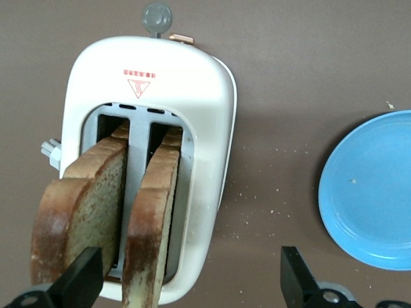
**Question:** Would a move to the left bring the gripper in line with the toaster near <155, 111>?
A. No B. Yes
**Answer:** B

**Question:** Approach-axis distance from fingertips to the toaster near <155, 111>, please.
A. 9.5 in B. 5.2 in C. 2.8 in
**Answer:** C

